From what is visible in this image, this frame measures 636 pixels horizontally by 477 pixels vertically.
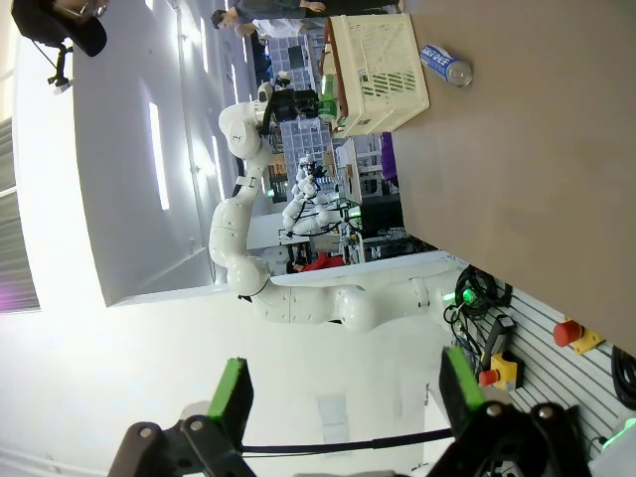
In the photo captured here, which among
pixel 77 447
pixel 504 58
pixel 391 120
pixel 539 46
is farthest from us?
pixel 77 447

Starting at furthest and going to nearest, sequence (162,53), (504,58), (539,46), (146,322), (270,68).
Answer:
(270,68)
(162,53)
(146,322)
(504,58)
(539,46)

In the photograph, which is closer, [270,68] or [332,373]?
[332,373]

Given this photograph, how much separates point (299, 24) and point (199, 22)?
259.6 centimetres

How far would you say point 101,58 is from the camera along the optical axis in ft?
6.77

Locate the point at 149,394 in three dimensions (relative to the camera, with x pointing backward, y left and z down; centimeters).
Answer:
(-212.2, 114.7, 100.3)

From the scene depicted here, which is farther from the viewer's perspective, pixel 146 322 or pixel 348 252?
pixel 348 252

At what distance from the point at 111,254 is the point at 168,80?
7.448ft

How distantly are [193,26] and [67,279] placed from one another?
4025 mm

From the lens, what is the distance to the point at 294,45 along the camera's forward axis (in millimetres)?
6554

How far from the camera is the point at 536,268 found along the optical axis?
46.5 centimetres

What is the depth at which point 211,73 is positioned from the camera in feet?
16.64

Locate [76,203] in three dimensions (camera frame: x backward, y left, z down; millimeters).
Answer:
(-1872, 1506, -273)

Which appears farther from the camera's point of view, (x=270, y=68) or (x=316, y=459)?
(x=270, y=68)

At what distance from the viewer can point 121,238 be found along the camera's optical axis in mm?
2354

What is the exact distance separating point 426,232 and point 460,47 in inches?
20.76

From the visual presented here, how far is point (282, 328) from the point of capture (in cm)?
204.3

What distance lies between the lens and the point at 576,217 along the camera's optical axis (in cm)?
35.8

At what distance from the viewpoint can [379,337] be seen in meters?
2.06

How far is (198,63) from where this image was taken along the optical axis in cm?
446.6

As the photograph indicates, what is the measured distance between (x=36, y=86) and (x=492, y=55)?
2.61m

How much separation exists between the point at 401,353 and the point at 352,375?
0.33m

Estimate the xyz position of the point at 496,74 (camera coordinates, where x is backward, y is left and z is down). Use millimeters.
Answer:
(-466, -279, -270)
